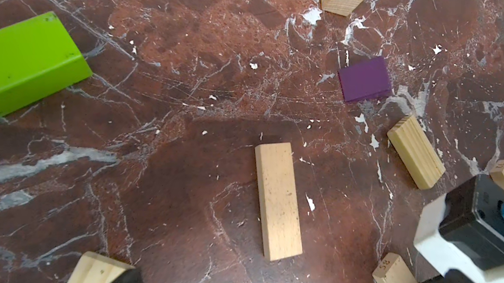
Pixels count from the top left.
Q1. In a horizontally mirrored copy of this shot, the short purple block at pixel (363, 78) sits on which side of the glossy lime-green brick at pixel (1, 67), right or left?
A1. left

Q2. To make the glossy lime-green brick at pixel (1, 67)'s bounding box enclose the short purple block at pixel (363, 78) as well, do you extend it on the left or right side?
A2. right

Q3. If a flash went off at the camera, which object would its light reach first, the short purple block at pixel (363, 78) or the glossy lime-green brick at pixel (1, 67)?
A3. the glossy lime-green brick

